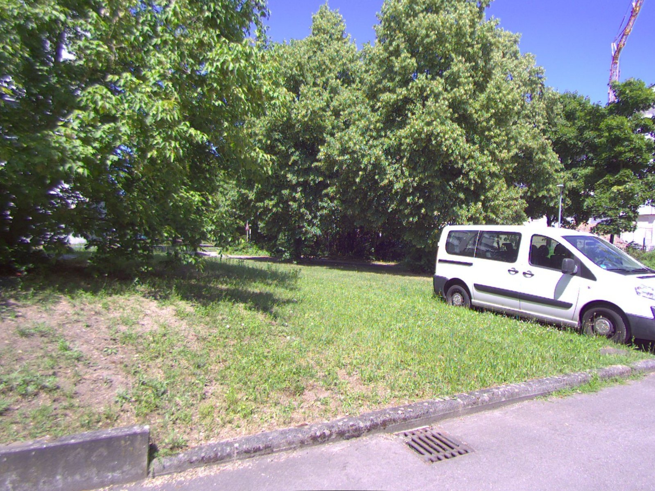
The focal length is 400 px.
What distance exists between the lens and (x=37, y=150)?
403 cm

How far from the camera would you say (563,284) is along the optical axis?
669 cm

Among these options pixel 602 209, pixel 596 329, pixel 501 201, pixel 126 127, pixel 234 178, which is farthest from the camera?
pixel 602 209

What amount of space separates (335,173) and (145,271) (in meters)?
15.9

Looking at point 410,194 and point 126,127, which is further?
point 410,194

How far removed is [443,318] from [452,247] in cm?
305

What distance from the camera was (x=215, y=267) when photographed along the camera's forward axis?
8590 millimetres

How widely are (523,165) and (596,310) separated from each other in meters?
18.0

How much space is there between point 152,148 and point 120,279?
7.51 ft

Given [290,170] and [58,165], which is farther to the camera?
[290,170]

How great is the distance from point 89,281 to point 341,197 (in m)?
16.4

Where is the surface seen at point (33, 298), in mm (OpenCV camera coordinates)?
(-2806, 484, 3974)

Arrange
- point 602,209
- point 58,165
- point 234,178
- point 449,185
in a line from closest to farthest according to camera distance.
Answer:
point 58,165 < point 234,178 < point 449,185 < point 602,209

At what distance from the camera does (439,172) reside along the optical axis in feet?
55.4

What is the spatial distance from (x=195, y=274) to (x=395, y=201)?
10640 mm

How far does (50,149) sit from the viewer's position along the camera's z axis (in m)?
4.15

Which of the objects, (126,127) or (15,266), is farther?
(15,266)

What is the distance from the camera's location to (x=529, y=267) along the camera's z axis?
23.7ft

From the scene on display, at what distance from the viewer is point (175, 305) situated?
4623mm

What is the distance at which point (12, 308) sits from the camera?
3610 millimetres

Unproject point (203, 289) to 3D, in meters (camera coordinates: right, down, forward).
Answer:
(-1.79, 0.60, 5.89)

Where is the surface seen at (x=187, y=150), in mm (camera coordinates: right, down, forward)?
(-2456, -1613, 7227)

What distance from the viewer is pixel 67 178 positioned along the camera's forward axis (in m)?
5.16
